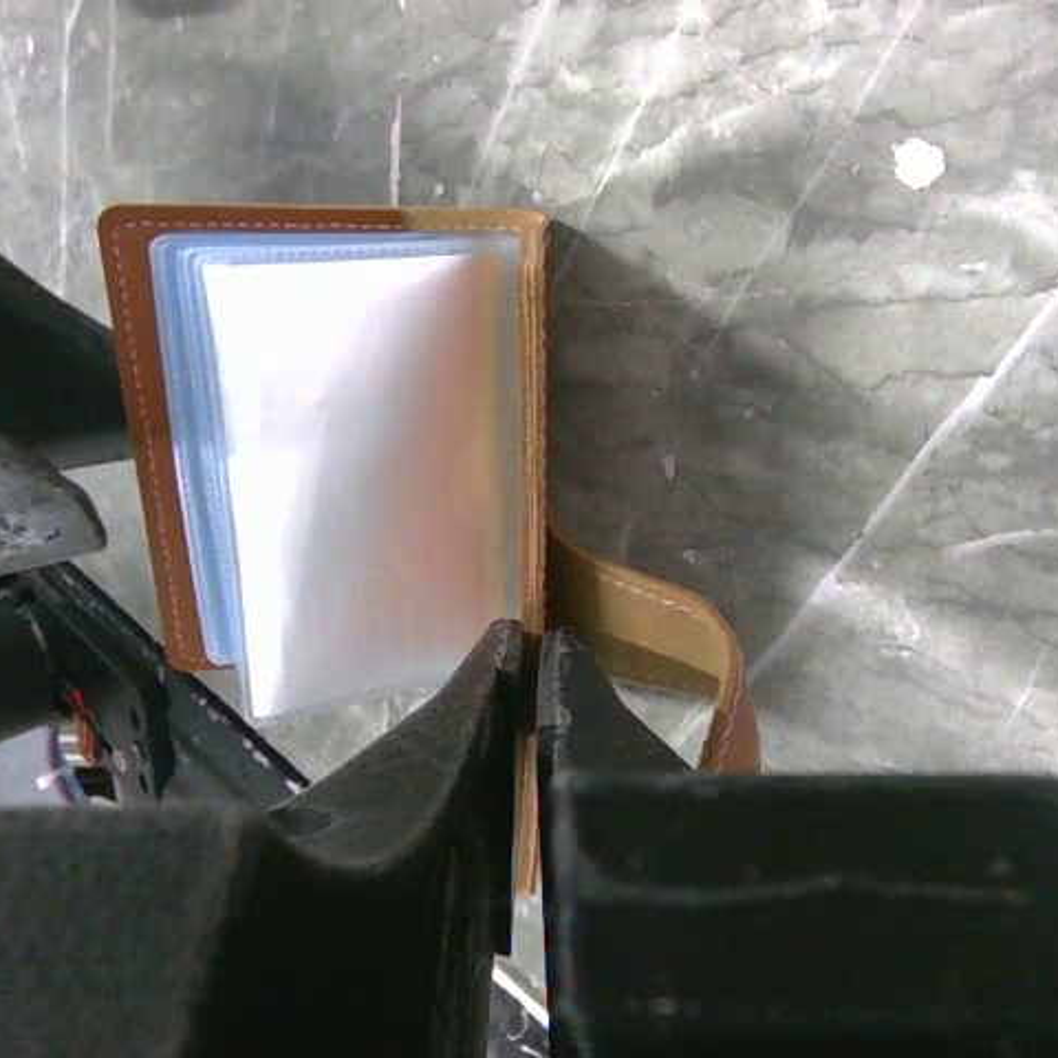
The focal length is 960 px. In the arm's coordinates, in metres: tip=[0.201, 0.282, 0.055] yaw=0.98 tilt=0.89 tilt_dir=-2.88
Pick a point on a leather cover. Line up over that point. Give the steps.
Leather cover: at (660, 638)
Where the gripper would land: (661, 588)
Offset right in the picture ≈ 0.000 m
Offset up in the picture ≈ -0.009 m
Picture right, in the arm's axes = (cos(yaw), sin(yaw)) = (cos(0.98), sin(0.98)) = (0.557, 0.830)
Picture up, in the arm's axes = (-sin(yaw), cos(yaw)) = (-0.830, 0.557)
Move = offset right · picture right + offset up · picture up = 0.000 · (0.557, 0.830) + (-0.009) · (-0.830, 0.557) = (0.007, -0.005) m
New position = tip + move = (0.201, 0.282) + (0.007, -0.005) = (0.208, 0.277) m
Length of the move = √(0.007² + (-0.005)²) = 0.009 m
Lined up to begin with (within 0.02 m)? 0.009 < 0.02, so yes
